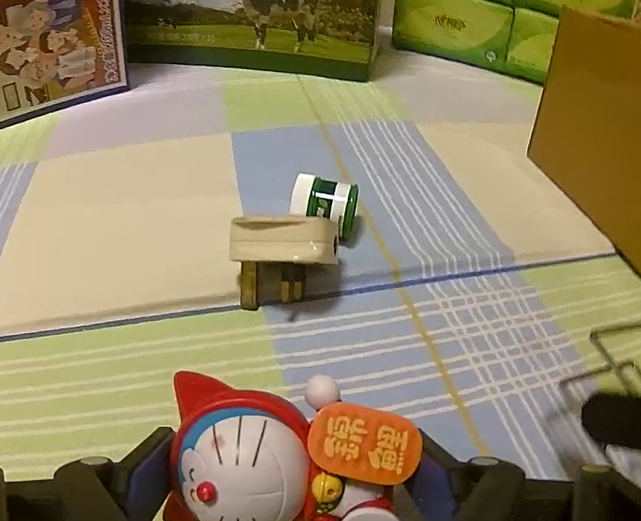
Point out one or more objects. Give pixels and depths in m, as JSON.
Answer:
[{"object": "green jar", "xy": [327, 201], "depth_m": 0.267}, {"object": "Doraemon figurine", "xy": [262, 474], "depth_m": 0.120}, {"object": "beige plug adapter", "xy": [283, 242], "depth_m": 0.225}, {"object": "checked sheet", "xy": [65, 305], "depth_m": 0.234}]

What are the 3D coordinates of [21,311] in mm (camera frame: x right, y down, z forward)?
(-152, 23, 228)

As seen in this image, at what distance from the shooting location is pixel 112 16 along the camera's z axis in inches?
14.90

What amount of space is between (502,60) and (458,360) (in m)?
0.426

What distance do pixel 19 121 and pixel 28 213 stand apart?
15.4 cm

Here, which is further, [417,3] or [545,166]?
[417,3]

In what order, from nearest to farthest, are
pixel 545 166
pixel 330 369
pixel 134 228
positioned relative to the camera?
pixel 330 369 < pixel 134 228 < pixel 545 166

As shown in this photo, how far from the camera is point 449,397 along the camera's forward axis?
0.210 metres

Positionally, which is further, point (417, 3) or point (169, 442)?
point (417, 3)

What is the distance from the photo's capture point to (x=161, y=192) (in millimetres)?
310

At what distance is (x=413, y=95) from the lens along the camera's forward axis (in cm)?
45.1

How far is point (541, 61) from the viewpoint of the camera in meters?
0.501

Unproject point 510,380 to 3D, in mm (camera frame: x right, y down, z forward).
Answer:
(88, 53, 219)

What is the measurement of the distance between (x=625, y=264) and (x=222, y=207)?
0.262 meters

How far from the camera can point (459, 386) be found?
0.214 meters

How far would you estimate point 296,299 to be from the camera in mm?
247

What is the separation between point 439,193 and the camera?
33.0 centimetres

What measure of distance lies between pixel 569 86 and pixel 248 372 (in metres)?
0.291
